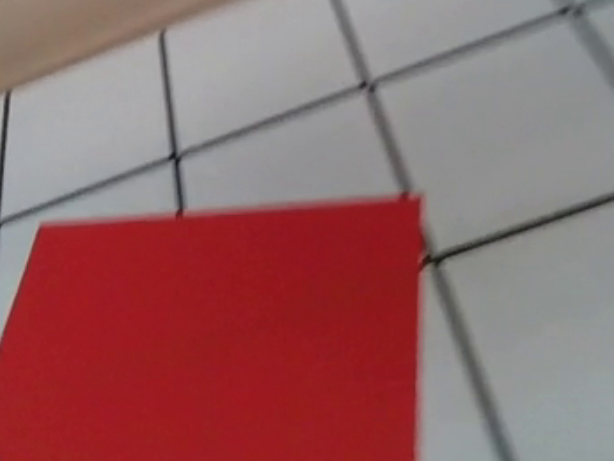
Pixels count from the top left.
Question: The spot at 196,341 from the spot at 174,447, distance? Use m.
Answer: I'd say 0.043 m.

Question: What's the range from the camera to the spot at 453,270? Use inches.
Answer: 10.6 in.

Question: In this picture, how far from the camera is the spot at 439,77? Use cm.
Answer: That's 32.2 cm.

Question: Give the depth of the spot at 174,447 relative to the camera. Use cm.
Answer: 26.6 cm.

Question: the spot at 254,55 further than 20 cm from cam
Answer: Yep.

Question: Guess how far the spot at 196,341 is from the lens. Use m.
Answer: I'd say 0.288 m.

